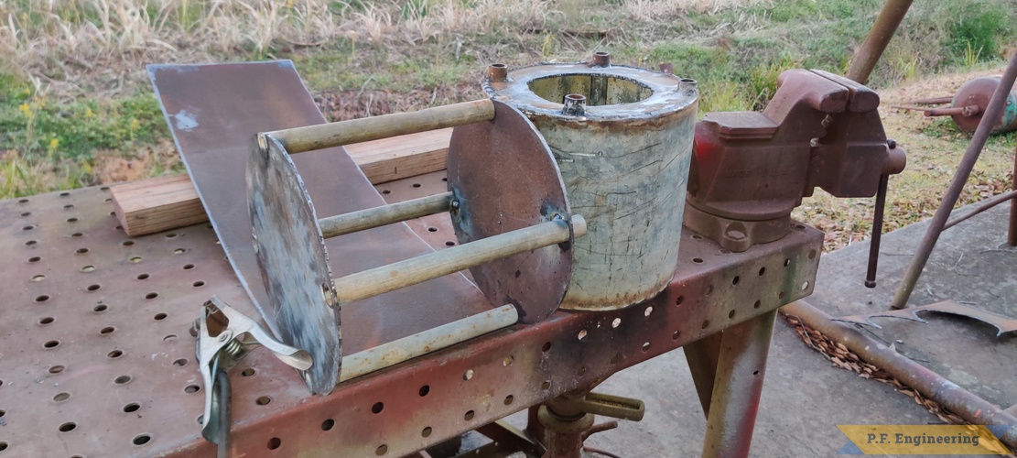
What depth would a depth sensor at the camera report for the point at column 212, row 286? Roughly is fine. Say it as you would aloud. One hundred eighteen centimetres
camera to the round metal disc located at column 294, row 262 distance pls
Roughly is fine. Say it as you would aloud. Ninety-four centimetres
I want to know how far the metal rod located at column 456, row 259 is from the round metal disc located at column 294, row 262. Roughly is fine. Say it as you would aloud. Sixteen centimetres
